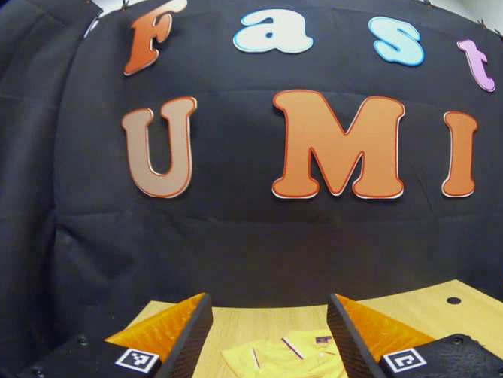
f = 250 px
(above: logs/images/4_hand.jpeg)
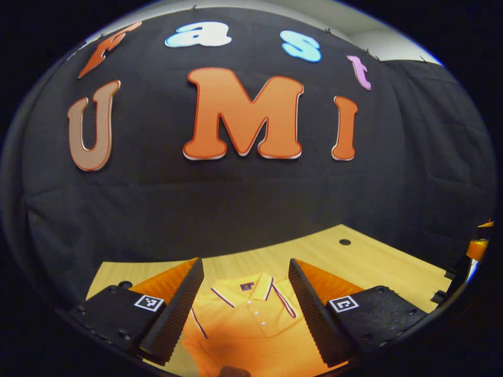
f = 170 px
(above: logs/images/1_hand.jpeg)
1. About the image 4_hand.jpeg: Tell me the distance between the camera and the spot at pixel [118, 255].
65.8 cm.
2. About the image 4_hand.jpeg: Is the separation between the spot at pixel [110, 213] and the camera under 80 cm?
Yes.
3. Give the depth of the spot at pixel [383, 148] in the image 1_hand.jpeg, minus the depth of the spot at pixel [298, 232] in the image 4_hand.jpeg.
16.5 cm.
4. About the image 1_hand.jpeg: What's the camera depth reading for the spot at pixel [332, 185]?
70.7 cm.
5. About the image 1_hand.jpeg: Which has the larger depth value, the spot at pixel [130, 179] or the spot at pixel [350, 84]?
The spot at pixel [350, 84].
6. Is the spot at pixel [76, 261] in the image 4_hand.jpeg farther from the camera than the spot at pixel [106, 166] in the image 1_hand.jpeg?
Yes.
